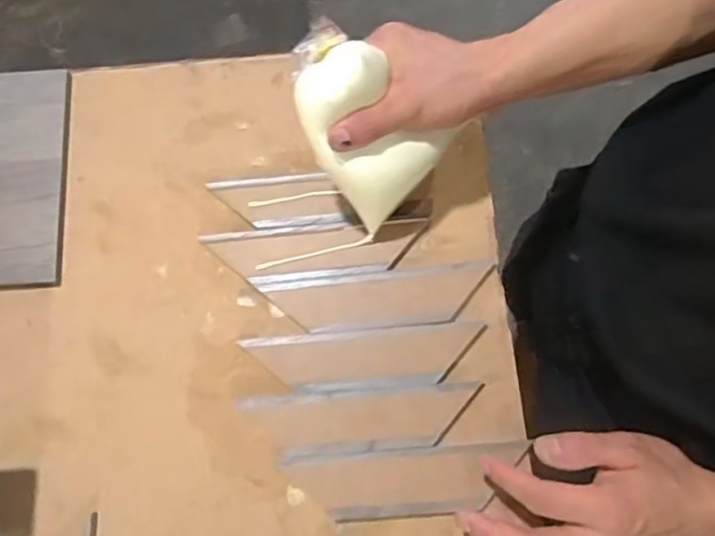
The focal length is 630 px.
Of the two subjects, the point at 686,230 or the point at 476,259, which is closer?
the point at 686,230

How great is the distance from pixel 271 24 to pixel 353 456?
143.2cm

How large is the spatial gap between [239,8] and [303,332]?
1379 mm

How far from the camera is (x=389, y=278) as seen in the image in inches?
19.78

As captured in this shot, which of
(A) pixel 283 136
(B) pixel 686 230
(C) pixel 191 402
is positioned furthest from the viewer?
(A) pixel 283 136

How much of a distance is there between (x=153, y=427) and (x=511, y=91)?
1.184ft

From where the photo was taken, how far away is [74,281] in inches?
20.30

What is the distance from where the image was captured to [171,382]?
1.630ft

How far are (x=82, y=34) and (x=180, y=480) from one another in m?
1.439

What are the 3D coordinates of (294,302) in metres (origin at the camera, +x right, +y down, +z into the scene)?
(-0.050, 0.027, 0.501)

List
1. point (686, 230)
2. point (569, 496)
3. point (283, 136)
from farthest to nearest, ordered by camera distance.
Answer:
point (283, 136), point (569, 496), point (686, 230)

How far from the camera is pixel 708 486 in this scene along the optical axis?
1.314ft

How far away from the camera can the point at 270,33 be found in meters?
1.647

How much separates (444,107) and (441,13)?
1.346 meters

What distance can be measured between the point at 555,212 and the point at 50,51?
1.420 meters

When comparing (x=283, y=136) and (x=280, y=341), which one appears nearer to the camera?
(x=280, y=341)

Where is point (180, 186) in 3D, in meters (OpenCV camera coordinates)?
(-0.151, -0.069, 0.542)

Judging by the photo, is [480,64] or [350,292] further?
[350,292]

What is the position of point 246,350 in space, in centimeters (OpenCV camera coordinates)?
(-8.6, 6.3, 49.0)

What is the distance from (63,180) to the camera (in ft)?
1.754

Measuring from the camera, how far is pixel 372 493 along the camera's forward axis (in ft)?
1.510

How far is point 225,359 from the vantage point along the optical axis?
49.8cm

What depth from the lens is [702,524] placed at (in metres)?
0.389
